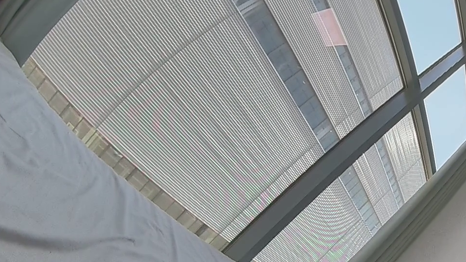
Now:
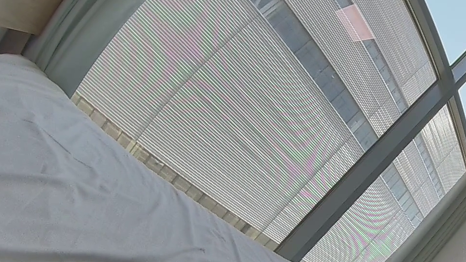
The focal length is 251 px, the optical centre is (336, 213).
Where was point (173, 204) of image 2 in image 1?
[110, 190]
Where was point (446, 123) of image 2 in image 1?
[411, 137]
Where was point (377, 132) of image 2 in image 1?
[340, 136]
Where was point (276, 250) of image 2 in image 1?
[224, 249]
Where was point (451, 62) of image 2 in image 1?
[419, 71]
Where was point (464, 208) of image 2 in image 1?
[422, 220]
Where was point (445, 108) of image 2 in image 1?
[409, 118]
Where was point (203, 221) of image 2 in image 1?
[142, 211]
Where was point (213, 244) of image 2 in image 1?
[148, 237]
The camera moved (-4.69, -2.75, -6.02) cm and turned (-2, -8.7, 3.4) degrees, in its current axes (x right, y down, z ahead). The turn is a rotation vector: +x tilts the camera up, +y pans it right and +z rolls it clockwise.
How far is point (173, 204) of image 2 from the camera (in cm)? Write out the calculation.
Match in image 1: (110, 190)
Lens distortion: too large to triangulate
Estimated depth ≈ 78.7 cm
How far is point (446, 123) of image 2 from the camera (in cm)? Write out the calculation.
Match in image 1: (411, 137)
Lens distortion: too large to triangulate
Estimated depth ≈ 184.6 cm
